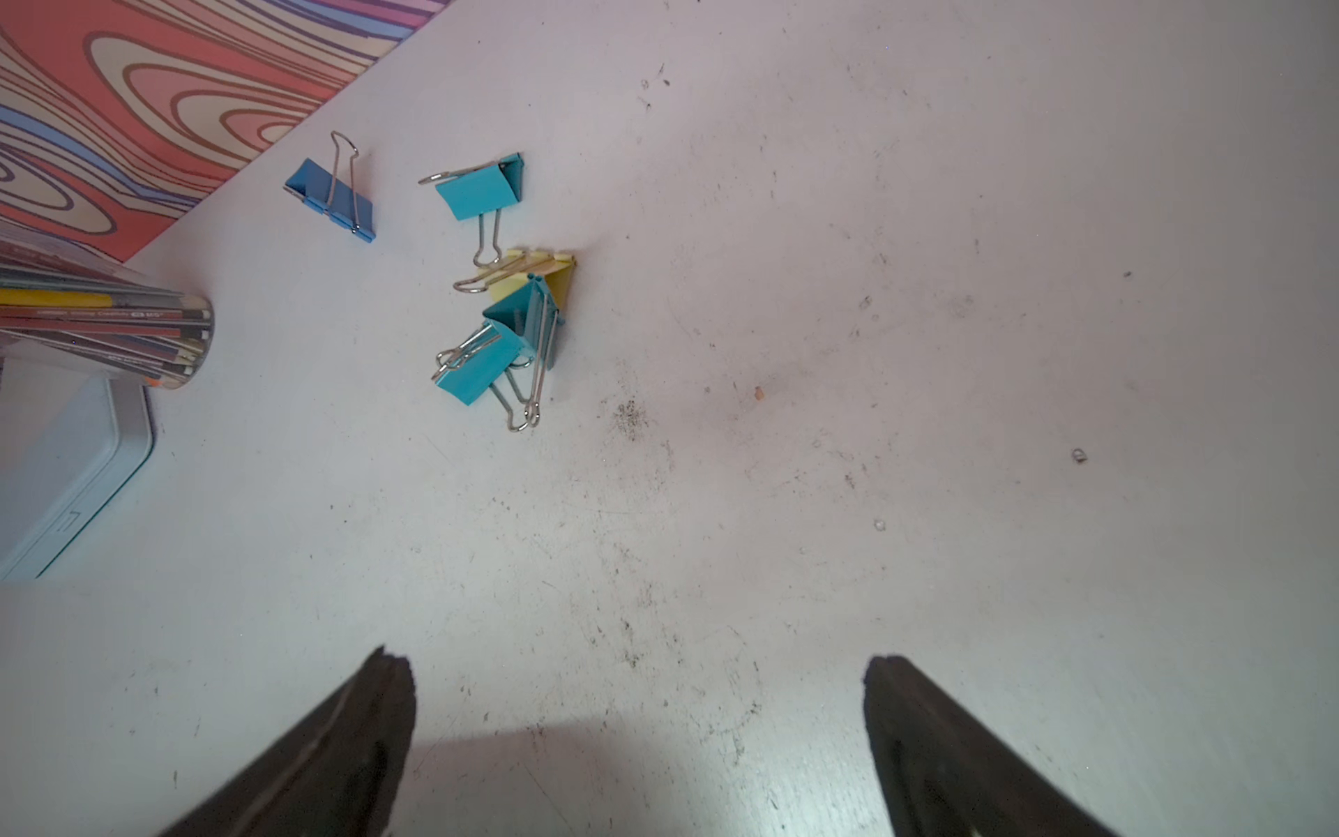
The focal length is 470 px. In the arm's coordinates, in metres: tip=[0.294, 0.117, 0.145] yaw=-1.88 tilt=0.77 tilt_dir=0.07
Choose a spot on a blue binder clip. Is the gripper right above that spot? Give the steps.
Blue binder clip: at (318, 187)
Spot straight below the gripper: (750, 604)
Offset right in the image ≈ -0.279 m
Offset up in the image ≈ 0.248 m
Image right, in the arm's axes = (cos(yaw), sin(yaw)) = (cos(-1.88), sin(-1.88)) = (-0.304, -0.953)
Image up, in the arm's axes = (-sin(yaw), cos(yaw)) = (0.953, -0.304)
Move = offset right × image right + offset up × image up = -0.279 × (-0.304, -0.953) + 0.248 × (0.953, -0.304) = (0.321, 0.190) m
Target = tip + move = (0.294, 0.117) + (0.321, 0.190) = (0.615, 0.307) m
Length of the move = √(0.321² + 0.190²) = 0.373 m
Lined up (within 0.02 m)? 0.373 ≥ 0.02, so no
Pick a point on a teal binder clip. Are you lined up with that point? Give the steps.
Teal binder clip: at (509, 344)
Spot straight below the gripper: (750, 604)
Offset right in the image ≈ -0.126 m
Offset up in the image ≈ 0.127 m
Image right, in the arm's axes = (cos(yaw), sin(yaw)) = (cos(-1.88), sin(-1.88)) = (-0.304, -0.953)
Image up, in the arm's axes = (-sin(yaw), cos(yaw)) = (0.953, -0.304)
Move = offset right × image right + offset up × image up = -0.126 × (-0.304, -0.953) + 0.127 × (0.953, -0.304) = (0.159, 0.081) m
Target = tip + move = (0.294, 0.117) + (0.159, 0.081) = (0.453, 0.198) m
Length of the move = √(0.159² + 0.081²) = 0.178 m
Lined up (within 0.02 m)? 0.178 ≥ 0.02, so no
